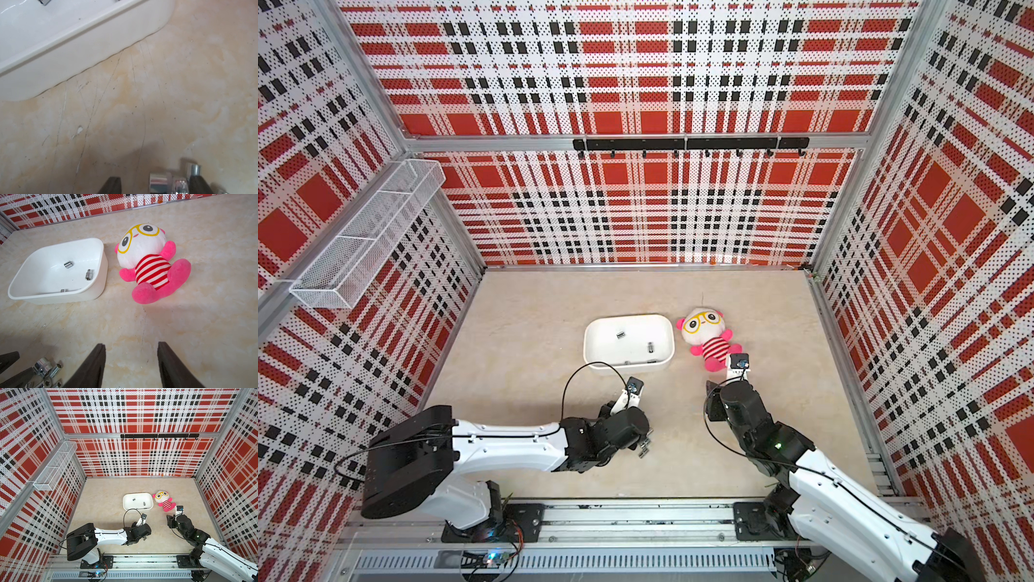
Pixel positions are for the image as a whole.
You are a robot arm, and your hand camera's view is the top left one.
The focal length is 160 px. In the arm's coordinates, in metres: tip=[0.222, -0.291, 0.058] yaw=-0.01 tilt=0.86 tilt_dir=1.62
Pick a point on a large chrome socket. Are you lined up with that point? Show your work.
Large chrome socket: at (160, 190)
Going straight down, the gripper lands at: (157, 179)
Error right in the image: about 0.002 m
Error up in the image: about -0.007 m
Image right, in the arm's axes = (cos(yaw), sin(yaw)) = (cos(-0.01), sin(-0.01)) = (1.000, -0.010)
Image up, in the arm's axes = (-sin(yaw), cos(yaw)) = (0.010, 1.000)
Move = error right * image right + error up * image up = 0.002 * (1.000, -0.010) + (-0.007) * (0.010, 1.000) = (0.002, -0.007) m
Target = tip + move = (0.222, -0.291) + (0.002, -0.007) = (0.224, -0.298) m
Distance to move = sqrt(0.002^2 + (-0.007)^2) = 0.007 m
Lined up (within 0.02 m)? 0.007 < 0.02, so yes
